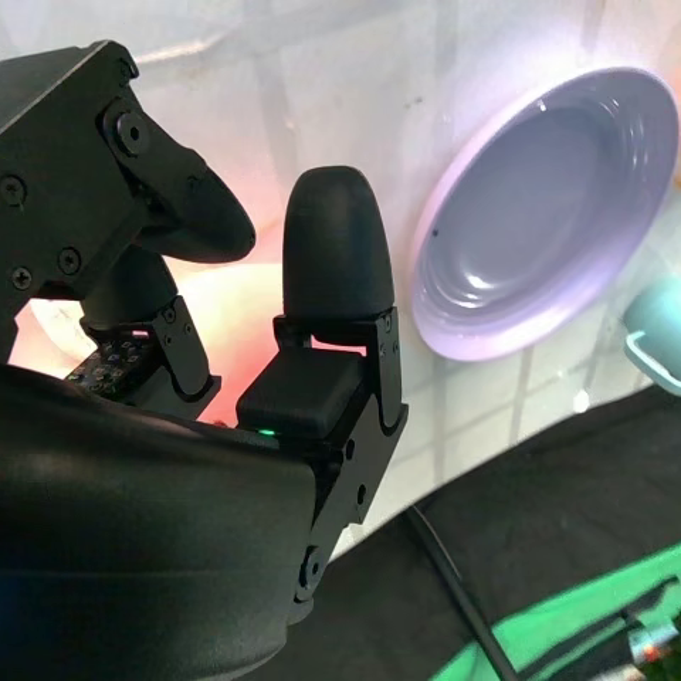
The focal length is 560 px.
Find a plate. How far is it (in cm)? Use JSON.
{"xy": [552, 214], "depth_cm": 36.3}
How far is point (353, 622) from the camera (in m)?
0.699
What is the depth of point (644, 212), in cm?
36.3
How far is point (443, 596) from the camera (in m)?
0.727
